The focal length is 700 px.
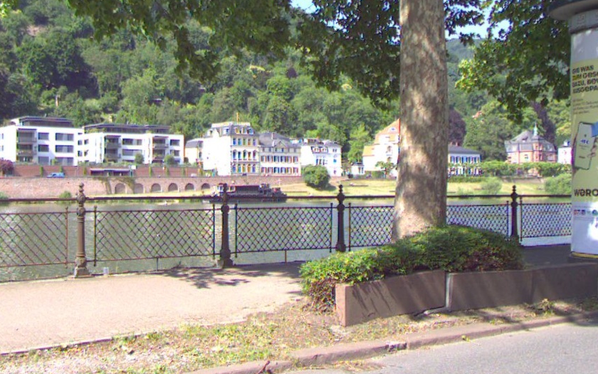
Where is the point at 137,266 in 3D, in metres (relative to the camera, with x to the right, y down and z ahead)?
(-2.45, 1.16, 10.38)

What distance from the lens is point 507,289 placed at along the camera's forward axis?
358 inches

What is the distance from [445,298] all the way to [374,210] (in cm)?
534

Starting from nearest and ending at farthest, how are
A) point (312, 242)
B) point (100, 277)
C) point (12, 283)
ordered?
point (12, 283) → point (100, 277) → point (312, 242)

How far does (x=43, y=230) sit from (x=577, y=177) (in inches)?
329

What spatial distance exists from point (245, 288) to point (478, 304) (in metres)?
2.73

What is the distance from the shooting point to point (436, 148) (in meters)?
9.41

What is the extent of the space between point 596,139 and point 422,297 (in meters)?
5.23

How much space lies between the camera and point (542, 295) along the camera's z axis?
363 inches

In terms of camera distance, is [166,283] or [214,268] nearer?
[166,283]

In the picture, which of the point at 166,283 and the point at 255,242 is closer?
the point at 166,283

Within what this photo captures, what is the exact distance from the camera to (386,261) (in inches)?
308

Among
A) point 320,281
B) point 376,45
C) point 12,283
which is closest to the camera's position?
point 320,281

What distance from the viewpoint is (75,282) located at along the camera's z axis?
8.73 m

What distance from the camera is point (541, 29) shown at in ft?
62.0

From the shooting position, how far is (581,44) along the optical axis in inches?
470

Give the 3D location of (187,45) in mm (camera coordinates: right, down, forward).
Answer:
(-1658, -2020, 10244)

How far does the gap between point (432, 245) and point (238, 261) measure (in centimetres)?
388

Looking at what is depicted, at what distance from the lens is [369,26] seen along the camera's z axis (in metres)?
17.8

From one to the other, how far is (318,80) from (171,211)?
8.61 m

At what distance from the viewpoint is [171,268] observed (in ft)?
34.0

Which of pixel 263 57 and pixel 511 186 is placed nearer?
pixel 511 186

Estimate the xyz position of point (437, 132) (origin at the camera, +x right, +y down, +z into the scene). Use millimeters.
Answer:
(1722, -673, 9388)
